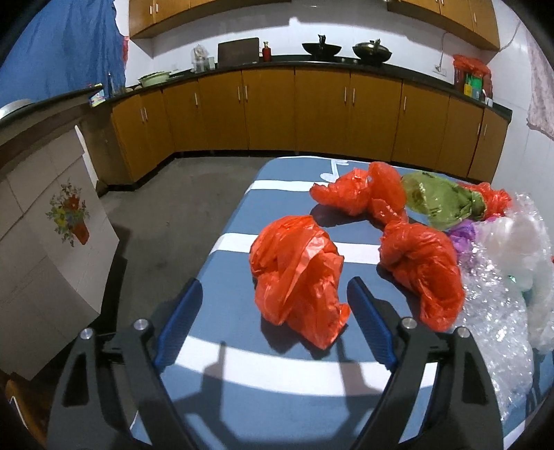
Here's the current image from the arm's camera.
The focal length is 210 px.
delta depth the crumpled red plastic bag at pixel x=298, y=273 vs pixel x=386, y=333 in mm?
53 mm
Quick one: pixel x=317, y=108 nearer the lens than the blue striped table cloth at pixel x=242, y=405? (yes/no)
No
Taking depth into account, what's the distance between the blue striped table cloth at pixel x=242, y=405 and the green bag at pixel x=440, y=204 in mm?
257 mm
Guess how far the green bag at pixel x=440, y=204 is from the lens. In mm, please.
177 mm
What is the distance between the camera and pixel x=353, y=298 in mm?
101 mm
